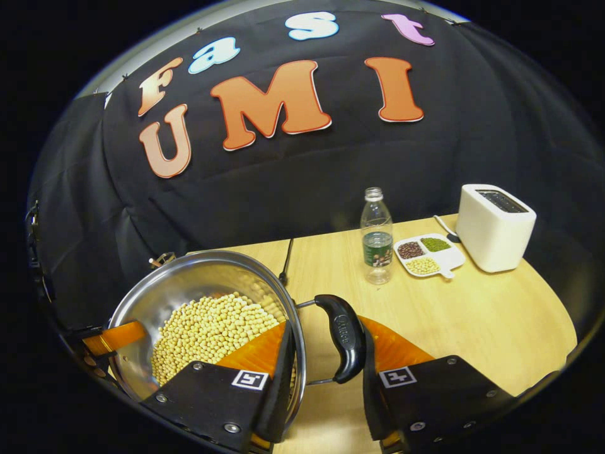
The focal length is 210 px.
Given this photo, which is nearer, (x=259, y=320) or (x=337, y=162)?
(x=259, y=320)

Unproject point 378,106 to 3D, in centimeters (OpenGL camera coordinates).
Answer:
(22.0, 41.9, -47.8)

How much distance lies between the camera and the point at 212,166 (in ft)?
2.014

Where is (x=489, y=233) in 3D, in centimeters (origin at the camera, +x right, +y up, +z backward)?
(36.1, -1.1, -26.5)

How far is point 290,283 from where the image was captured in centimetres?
45.5

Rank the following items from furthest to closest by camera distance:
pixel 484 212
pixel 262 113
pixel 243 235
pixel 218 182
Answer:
pixel 243 235 > pixel 218 182 > pixel 262 113 > pixel 484 212

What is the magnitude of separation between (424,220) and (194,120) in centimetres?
87.6

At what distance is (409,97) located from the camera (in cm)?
44.4

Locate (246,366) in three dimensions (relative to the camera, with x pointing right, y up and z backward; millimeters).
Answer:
(-30, -77, -74)

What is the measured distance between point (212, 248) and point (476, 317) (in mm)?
904

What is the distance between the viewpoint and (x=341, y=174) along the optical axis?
60.1cm

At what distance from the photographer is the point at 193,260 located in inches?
8.48

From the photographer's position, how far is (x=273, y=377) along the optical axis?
66mm

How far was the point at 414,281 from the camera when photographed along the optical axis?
358 millimetres

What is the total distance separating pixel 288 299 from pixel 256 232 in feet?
2.035

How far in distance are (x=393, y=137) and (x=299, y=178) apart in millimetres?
335

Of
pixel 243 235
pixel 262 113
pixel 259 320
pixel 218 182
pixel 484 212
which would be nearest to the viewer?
pixel 259 320

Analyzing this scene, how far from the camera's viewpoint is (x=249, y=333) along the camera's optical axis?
0.166m

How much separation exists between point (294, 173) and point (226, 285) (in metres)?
0.479

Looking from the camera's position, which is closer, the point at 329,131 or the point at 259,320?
the point at 259,320

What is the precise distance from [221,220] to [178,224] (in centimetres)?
24.4

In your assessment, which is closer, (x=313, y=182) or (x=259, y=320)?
(x=259, y=320)

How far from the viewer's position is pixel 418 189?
23.67 inches
